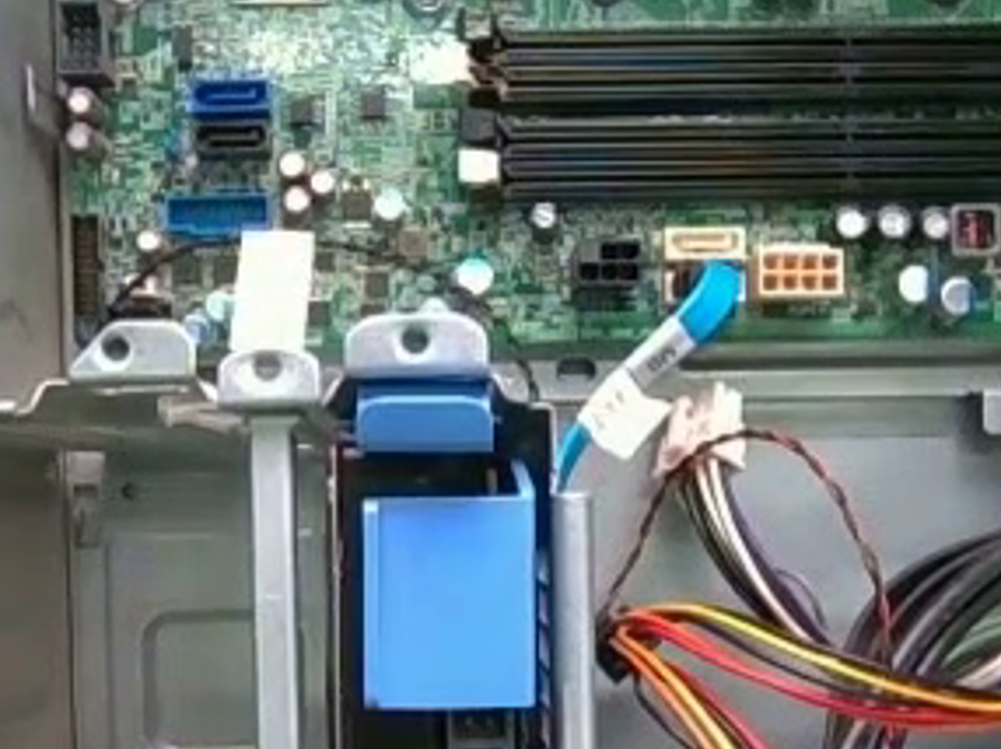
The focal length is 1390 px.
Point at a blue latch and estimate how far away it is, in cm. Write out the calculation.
Location: (449, 565)
Edges: (448, 498), (448, 708)
Span in pixels = 708 - 498 = 210 px
Physical span: about 2.6 cm
Depth = focal length * physical span / span in pixels = 1390 * 2.6 / 210 = 17.2 cm
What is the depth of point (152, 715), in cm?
32.7
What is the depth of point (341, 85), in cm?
30.6
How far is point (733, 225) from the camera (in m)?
0.306
